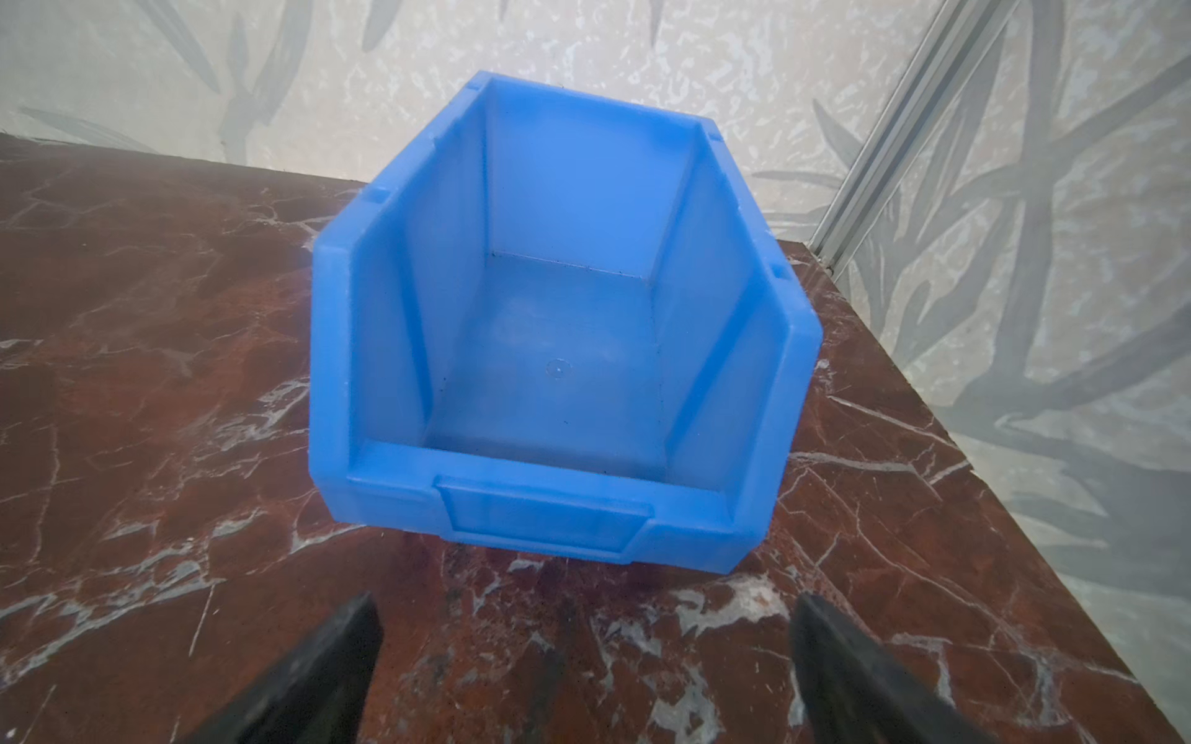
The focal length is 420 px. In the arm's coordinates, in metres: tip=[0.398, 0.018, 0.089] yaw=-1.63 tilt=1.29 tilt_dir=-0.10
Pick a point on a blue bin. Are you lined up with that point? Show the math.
Blue bin: pixel (568, 334)
Where the gripper would land if lowered straight down: (545, 700)
Gap right in the image ≈ 0.004 m
Gap up in the image ≈ 0.186 m
Image right, in the arm's axes = (cos(yaw), sin(yaw)) = (cos(-1.63), sin(-1.63)) = (-0.059, -0.998)
Image up, in the arm's axes = (-sin(yaw), cos(yaw)) = (0.998, -0.059)
Move = gap right · image right + gap up · image up = 0.004 · (-0.059, -0.998) + 0.186 · (0.998, -0.059) = (0.185, -0.015) m
Target = tip + move = (0.398, 0.018) + (0.185, -0.015) = (0.583, 0.003) m
Length of the move = √(0.185² + (-0.015)²) = 0.186 m
Lined up (within 0.02 m)? 0.186 ≥ 0.02, so no
